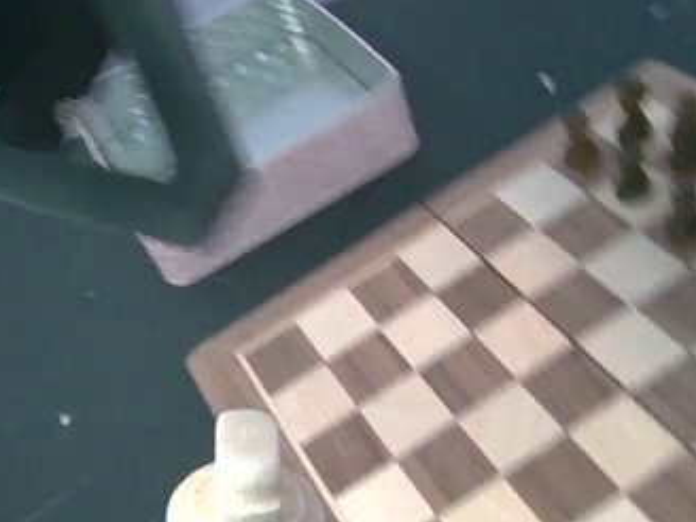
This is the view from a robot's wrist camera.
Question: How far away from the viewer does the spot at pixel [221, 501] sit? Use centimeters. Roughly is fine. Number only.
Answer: 8

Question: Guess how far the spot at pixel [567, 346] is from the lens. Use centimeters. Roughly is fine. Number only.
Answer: 36

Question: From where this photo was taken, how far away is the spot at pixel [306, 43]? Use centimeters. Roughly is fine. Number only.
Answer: 60

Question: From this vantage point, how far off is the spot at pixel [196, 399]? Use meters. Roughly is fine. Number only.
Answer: 0.42

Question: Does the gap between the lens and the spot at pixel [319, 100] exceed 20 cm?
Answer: yes

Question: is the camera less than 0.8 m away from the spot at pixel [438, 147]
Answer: yes

